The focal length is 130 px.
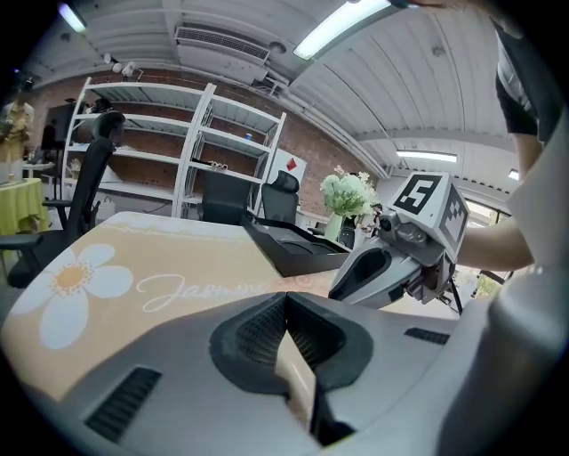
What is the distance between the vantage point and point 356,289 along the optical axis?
0.13m

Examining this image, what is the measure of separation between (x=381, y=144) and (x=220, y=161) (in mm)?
3523

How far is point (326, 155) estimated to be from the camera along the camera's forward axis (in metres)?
2.69

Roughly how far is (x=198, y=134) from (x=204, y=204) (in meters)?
0.99

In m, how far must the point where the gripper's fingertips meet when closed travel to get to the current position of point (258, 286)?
0.10

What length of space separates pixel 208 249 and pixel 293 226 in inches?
14.96

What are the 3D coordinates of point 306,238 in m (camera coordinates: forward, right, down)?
(0.494, 0.081, 0.040)

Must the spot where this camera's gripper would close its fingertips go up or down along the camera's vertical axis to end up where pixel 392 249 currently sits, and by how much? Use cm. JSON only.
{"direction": "up", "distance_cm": 2.6}

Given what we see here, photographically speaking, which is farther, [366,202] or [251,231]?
[366,202]

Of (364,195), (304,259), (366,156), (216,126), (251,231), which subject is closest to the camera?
(304,259)

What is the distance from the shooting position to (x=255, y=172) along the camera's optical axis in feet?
6.94

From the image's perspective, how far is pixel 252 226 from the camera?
363 mm

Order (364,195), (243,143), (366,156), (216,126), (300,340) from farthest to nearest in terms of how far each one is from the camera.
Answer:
(366,156) > (216,126) > (243,143) > (364,195) > (300,340)

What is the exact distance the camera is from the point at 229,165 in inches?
76.05

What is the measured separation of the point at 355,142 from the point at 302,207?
71.56 inches

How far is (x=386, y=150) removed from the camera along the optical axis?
261.8 centimetres

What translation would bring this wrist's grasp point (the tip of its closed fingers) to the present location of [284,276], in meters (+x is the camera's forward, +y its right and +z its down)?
(0.120, -0.007, 0.033)

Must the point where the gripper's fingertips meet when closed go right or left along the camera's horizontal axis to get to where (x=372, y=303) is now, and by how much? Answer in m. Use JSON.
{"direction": "right", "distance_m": 0.083}

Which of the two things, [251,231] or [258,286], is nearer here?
[258,286]

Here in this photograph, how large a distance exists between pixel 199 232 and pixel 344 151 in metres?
3.57

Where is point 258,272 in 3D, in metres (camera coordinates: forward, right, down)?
(0.222, -0.045, 0.077)

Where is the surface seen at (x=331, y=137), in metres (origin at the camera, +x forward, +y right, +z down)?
(2.579, 1.039, -2.010)

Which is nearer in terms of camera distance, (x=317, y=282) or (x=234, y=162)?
(x=317, y=282)

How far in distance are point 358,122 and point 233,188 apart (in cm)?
282.8

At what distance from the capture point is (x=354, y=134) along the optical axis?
263.0 cm

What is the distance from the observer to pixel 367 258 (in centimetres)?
17.0

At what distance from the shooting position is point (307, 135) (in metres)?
2.36
